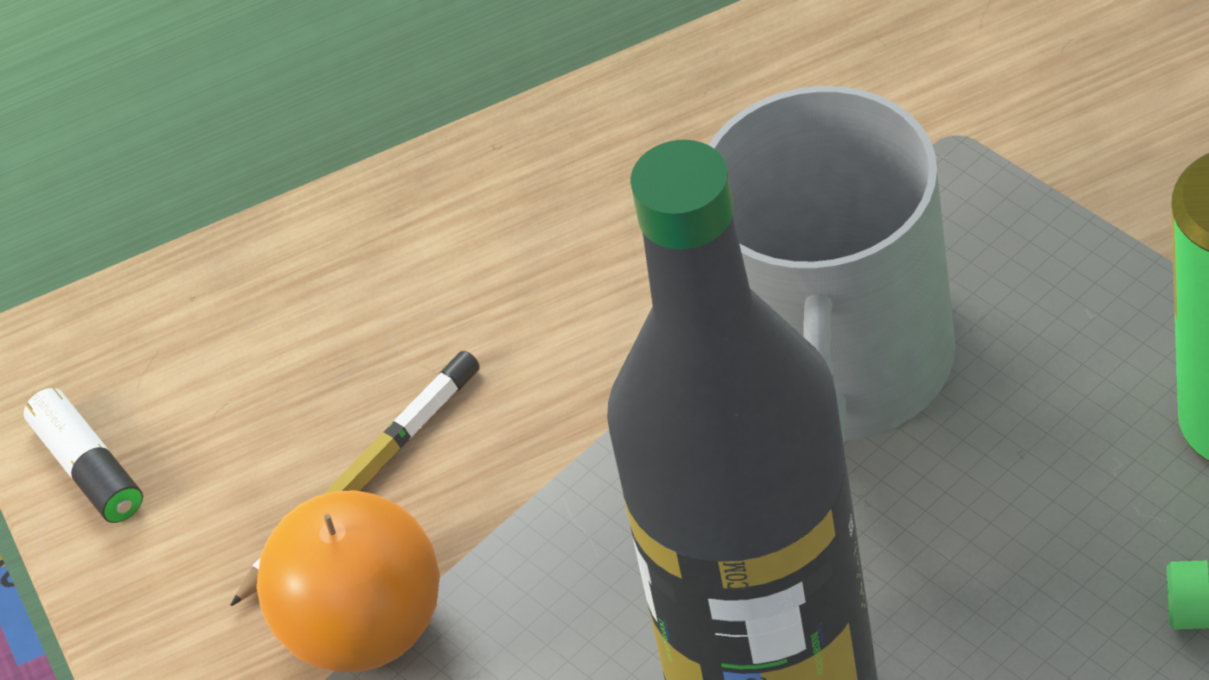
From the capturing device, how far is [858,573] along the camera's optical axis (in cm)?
131.4

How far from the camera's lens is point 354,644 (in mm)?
1393

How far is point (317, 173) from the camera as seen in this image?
5.744 feet

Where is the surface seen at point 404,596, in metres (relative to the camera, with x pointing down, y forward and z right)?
(0.094, 1.394, -0.073)

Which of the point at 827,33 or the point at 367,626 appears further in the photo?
the point at 827,33

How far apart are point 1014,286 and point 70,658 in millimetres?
398

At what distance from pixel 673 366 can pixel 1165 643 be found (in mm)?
278

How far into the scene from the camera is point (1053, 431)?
4.780 feet

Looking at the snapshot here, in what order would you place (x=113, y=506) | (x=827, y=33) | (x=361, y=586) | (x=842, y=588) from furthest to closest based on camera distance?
1. (x=827, y=33)
2. (x=113, y=506)
3. (x=361, y=586)
4. (x=842, y=588)

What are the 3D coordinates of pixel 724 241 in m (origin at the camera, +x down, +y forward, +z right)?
(-0.031, 1.173, 0.037)

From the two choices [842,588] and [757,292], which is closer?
[842,588]

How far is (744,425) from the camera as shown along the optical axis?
1.216 metres

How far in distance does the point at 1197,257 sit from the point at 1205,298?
2.1cm

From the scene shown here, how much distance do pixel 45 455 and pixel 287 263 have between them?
0.130 m

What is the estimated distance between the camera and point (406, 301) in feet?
5.063

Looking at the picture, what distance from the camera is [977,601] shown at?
4.635ft

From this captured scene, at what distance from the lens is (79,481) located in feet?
4.893
